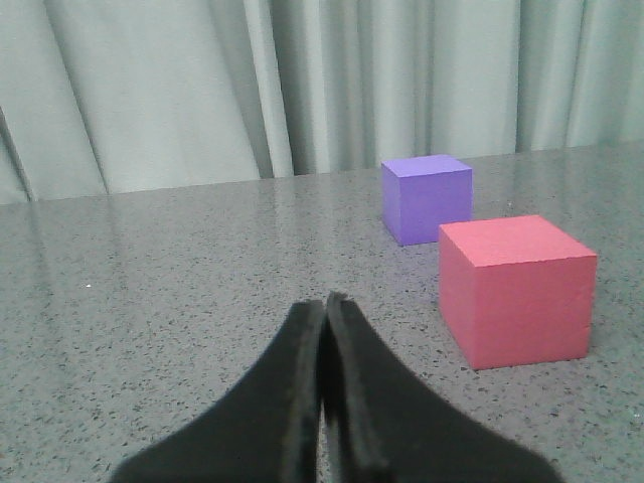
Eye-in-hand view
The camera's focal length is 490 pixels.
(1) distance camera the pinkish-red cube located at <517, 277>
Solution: roughly 23.8cm
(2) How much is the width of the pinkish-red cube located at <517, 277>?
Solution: roughly 8.2cm
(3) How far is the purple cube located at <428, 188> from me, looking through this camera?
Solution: roughly 39.4cm
